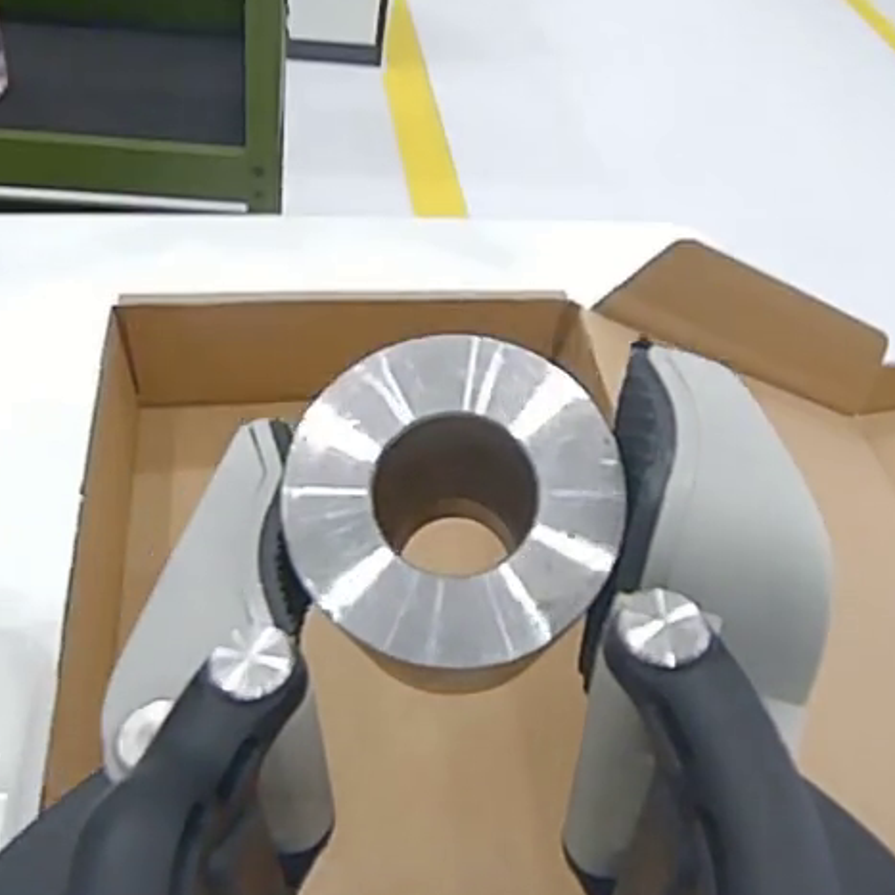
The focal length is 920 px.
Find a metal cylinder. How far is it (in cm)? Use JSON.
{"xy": [483, 432], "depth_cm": 11.1}
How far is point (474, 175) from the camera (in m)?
1.673
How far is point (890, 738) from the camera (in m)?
0.355
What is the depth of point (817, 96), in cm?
210.4
